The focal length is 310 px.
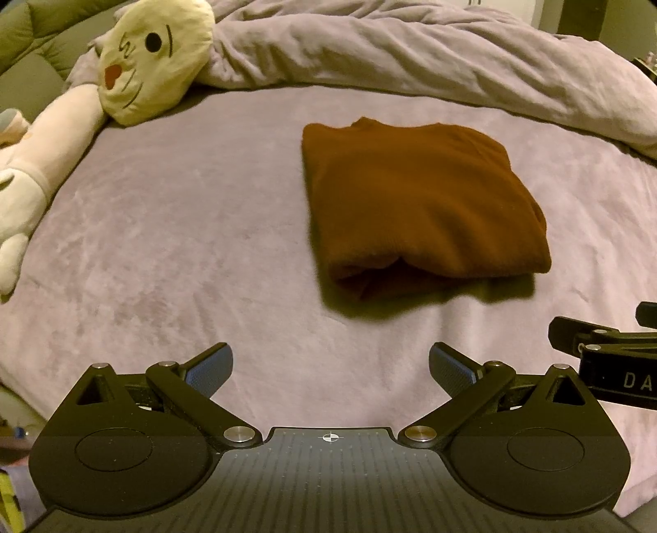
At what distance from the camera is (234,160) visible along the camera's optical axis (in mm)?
344

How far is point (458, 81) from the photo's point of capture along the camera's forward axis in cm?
42.0

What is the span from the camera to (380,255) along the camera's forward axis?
20.8cm

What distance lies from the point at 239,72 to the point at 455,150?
447mm

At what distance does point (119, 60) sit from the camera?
39.2cm

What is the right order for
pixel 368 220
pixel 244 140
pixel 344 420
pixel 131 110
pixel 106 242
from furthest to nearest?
pixel 131 110
pixel 244 140
pixel 106 242
pixel 368 220
pixel 344 420

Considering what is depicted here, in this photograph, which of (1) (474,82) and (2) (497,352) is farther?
(1) (474,82)

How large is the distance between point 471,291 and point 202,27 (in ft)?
1.932

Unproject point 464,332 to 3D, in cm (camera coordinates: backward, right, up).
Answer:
(-21.6, 10.1, -4.8)

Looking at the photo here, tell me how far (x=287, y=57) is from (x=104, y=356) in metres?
0.537

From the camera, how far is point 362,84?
467 mm

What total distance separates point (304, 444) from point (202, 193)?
0.313 metres

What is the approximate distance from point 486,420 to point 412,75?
1.764ft

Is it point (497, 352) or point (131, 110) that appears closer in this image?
point (497, 352)

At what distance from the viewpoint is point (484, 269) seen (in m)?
0.221

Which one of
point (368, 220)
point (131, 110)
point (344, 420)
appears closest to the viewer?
point (344, 420)

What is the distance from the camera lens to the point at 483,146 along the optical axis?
28.6 centimetres

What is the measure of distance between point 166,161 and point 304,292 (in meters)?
0.283

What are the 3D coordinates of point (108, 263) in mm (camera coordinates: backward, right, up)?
(-263, -243, 6)

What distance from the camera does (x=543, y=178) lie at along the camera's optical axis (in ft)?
1.083

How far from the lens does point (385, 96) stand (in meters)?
0.455

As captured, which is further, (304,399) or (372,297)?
(372,297)

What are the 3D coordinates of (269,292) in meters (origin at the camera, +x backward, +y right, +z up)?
(-0.248, -0.053, -0.019)
